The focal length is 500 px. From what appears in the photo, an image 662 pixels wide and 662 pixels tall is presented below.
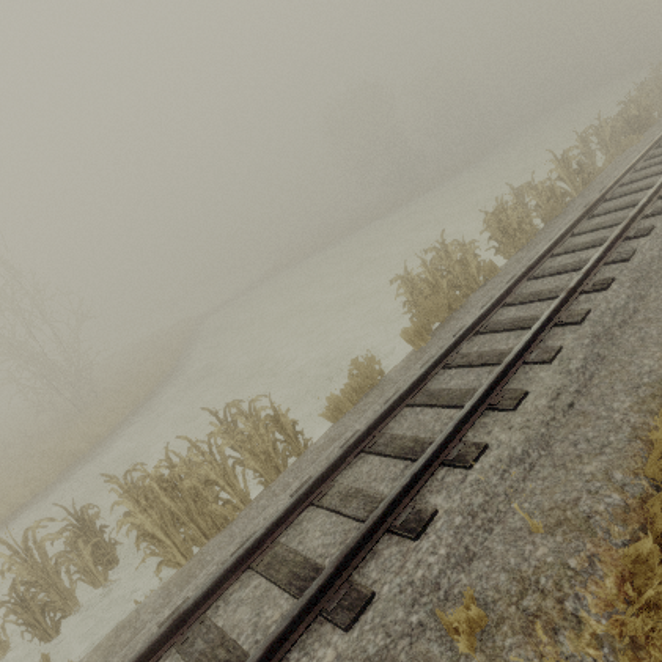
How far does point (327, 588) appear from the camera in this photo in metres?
4.83

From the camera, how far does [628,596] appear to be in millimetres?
3633

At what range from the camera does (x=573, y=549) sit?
399 cm

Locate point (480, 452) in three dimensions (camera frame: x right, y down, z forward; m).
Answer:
(1.67, 1.34, 5.45)

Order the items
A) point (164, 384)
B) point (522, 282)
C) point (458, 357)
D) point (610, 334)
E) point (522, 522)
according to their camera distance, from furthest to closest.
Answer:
1. point (164, 384)
2. point (522, 282)
3. point (458, 357)
4. point (610, 334)
5. point (522, 522)

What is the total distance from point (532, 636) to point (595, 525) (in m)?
1.08

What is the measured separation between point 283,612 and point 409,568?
4.48 ft

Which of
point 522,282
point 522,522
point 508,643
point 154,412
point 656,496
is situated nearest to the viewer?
point 508,643

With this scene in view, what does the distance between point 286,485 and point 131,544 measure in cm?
508

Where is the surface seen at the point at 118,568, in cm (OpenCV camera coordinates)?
(-384, 437, 999)

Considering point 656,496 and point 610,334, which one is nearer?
point 656,496

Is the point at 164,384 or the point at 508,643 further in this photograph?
the point at 164,384

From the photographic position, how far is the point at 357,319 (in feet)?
57.9

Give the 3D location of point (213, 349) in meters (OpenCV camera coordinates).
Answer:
(-5.98, 0.94, 27.23)

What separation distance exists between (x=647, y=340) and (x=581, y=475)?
7.88ft

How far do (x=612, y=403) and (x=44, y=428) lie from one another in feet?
98.9

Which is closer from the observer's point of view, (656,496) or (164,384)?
(656,496)

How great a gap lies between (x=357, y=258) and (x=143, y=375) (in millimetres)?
13852

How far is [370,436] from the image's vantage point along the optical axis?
23.3 feet

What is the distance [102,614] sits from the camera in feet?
29.7

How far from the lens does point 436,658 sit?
3859mm

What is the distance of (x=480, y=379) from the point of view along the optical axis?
700cm

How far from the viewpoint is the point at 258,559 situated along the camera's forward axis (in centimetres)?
600
